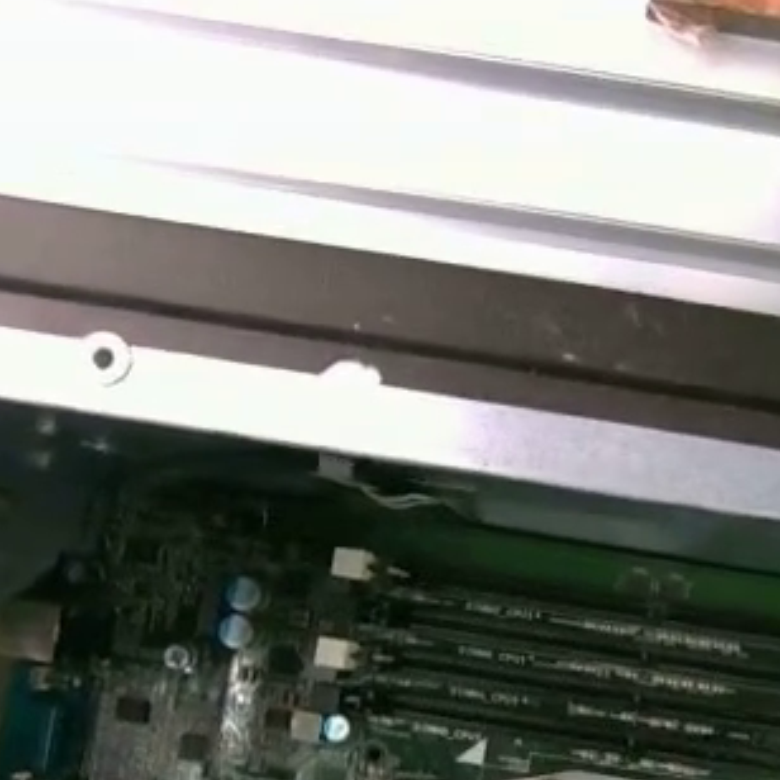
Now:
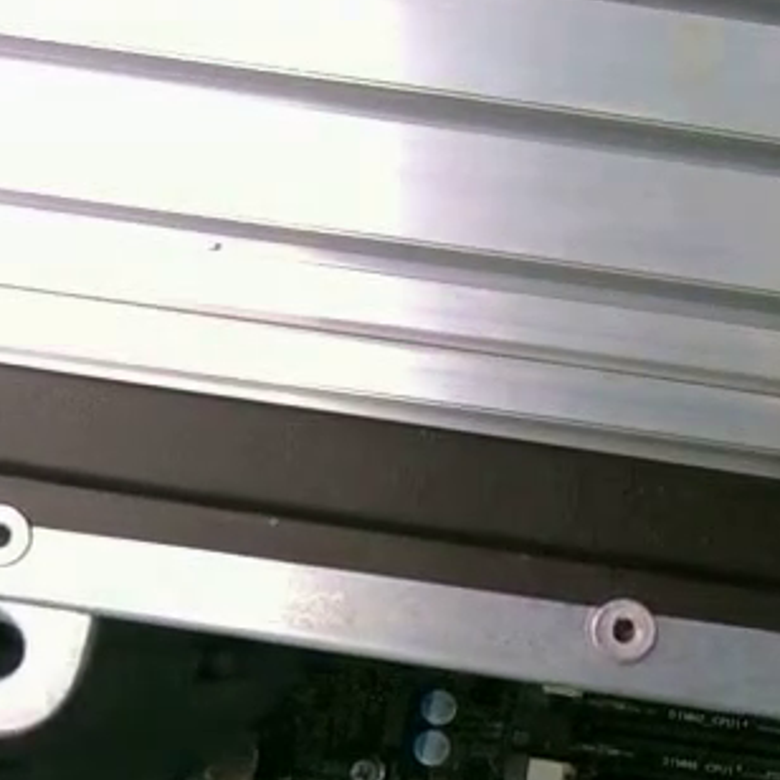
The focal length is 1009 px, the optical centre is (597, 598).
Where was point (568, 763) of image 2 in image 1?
[356, 642]
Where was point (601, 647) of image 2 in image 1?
[84, 372]
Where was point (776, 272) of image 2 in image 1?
[593, 198]
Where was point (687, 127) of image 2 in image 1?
[511, 61]
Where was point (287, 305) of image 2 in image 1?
hidden
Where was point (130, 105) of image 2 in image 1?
out of view
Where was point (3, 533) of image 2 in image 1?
out of view
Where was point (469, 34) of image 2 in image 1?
out of view
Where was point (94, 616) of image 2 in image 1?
out of view
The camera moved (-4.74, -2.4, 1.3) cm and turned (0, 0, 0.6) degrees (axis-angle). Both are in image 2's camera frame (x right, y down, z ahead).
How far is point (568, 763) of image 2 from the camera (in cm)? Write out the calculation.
Same point in image 1: (356, 642)
Lens distortion: small
Without the rotation = (356, 642) rotated by (0, 0, -0.6) degrees = (356, 645)
Disparity in x = 356 - 568 = -212 px
Pixels from centre = 356 - 597 = -241 px
Depth = (focal length * move right - pixels from centre * move ahead) / disparity = (1009 * (-4.74) - (-241) * 1.3) / (-212) = (-4782.66 - (-313.3)) / (-212) = -4469.36 / (-212) = 21.1 cm
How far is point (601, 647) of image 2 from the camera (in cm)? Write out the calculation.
Same point in image 1: (84, 372)
Lens distortion: small
Without the rotation = (84, 372) rotated by (0, 0, -0.6) degrees = (82, 377)
Disparity in x = 82 - 601 = -519 px
Pixels from centre = 82 - 597 = -515 px
Depth = (focal length * move right - pixels from centre * move ahead) / disparity = (1009 * (-4.74) - (-515) * 1.3) / (-519) = (-4782.66 - (-669.5)) / (-519) = -4113.16 / (-519) = 7.9 cm
